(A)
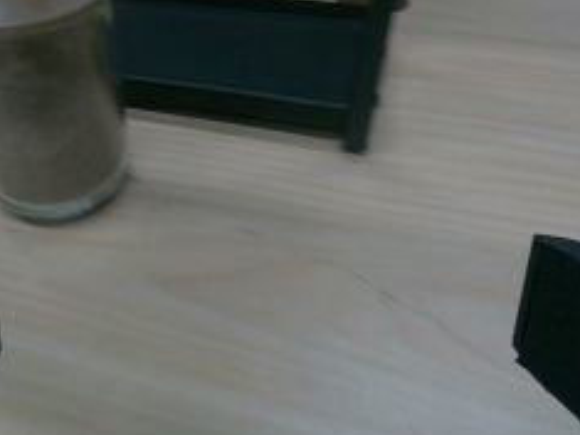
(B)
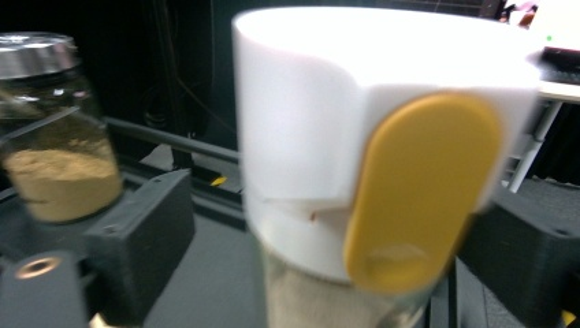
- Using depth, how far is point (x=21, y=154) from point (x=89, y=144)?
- Approximately 3.7 centimetres.
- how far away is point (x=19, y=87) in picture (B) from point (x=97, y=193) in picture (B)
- Approximately 7.8 centimetres.
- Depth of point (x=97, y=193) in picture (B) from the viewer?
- Approximately 20.8 centimetres.
